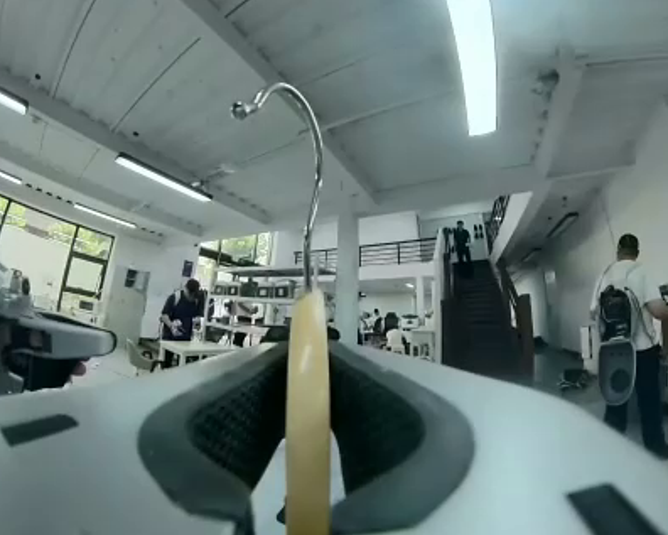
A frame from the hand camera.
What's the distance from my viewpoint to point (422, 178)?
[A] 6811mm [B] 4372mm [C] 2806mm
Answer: [C]
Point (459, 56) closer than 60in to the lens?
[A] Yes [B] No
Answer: [A]
